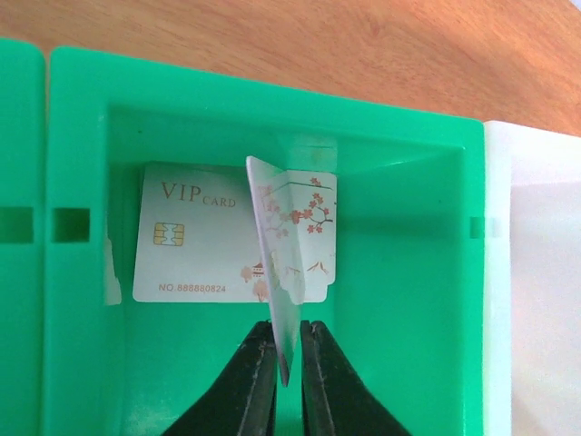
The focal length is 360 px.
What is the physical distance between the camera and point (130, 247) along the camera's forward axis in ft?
0.455

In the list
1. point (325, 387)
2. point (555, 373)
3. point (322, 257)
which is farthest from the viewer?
point (555, 373)

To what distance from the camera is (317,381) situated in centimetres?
6.5

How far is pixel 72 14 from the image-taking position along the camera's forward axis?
0.139 meters

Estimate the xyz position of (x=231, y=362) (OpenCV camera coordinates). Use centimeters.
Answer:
(-1.1, 2.9, 7.0)

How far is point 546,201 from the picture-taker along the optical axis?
201 millimetres

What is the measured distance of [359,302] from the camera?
15.9 centimetres

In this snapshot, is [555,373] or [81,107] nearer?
[81,107]

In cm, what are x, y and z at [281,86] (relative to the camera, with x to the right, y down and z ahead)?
(-0.1, -3.2, 8.8)

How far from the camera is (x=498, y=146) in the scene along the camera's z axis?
11.7 centimetres

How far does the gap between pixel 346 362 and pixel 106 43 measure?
0.492 ft

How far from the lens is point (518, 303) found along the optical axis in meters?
0.214

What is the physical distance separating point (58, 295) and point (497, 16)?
0.287 metres

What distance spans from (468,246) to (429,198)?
2.1 cm

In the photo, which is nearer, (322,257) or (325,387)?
(325,387)

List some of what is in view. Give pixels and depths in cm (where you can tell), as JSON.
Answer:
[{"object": "white open tray", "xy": [536, 273], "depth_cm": 20.5}, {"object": "white blossom-print card", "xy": [274, 246]}, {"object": "green tray", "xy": [273, 84]}, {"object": "white VIP card", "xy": [195, 240], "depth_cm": 14.6}]

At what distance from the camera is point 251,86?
84 mm

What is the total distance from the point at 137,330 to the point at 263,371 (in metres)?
0.090
